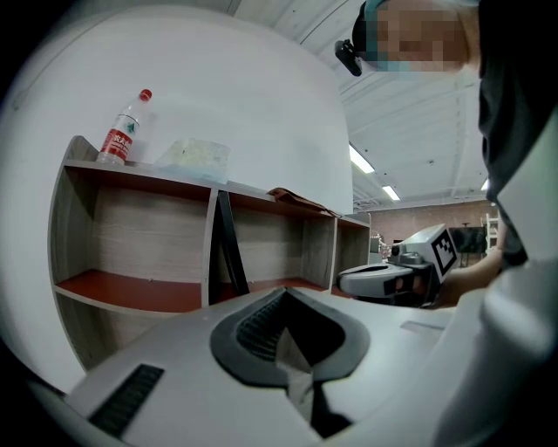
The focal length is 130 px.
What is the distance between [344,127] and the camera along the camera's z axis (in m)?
0.721

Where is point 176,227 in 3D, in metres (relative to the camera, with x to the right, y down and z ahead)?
(-0.242, 0.011, 0.262)

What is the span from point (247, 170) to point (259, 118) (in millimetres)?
217

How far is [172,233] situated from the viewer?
25.6cm

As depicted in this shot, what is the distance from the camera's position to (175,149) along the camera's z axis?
0.189 m

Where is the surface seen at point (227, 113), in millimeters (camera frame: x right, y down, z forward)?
(-165, -348, 329)

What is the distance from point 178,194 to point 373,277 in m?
0.378

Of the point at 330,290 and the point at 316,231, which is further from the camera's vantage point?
the point at 316,231

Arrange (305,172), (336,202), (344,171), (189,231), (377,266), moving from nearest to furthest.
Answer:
(377,266), (189,231), (305,172), (336,202), (344,171)

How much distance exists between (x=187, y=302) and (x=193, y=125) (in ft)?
1.419

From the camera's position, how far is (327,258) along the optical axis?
355 mm

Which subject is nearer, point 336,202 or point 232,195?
point 232,195

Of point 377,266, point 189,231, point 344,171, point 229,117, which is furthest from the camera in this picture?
point 344,171

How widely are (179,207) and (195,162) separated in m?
0.137

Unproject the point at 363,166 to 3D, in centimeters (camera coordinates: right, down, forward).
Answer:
(147.8, -100.9, 201.7)

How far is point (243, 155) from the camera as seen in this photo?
14.02 inches

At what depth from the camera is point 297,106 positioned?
491 millimetres

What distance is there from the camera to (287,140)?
0.444 meters

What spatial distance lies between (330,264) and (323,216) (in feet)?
0.442

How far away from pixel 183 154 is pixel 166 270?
257 millimetres

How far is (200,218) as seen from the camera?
0.292m

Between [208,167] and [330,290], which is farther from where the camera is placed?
[330,290]

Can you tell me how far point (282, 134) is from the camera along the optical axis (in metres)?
0.433
